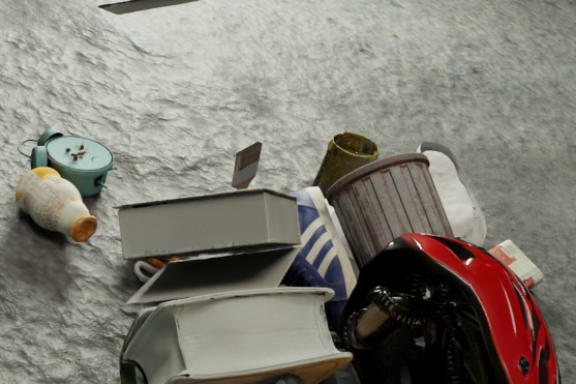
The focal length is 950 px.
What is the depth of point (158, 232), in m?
1.14
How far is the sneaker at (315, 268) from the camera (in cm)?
113.0
